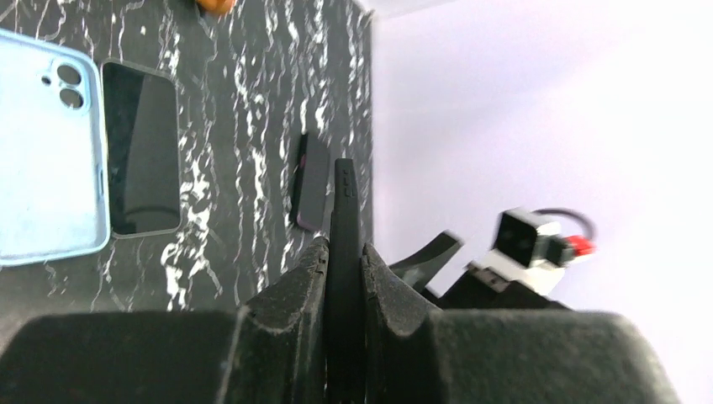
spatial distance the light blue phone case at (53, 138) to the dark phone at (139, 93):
83 mm.
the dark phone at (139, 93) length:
143 mm.
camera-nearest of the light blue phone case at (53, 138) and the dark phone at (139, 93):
The light blue phone case.
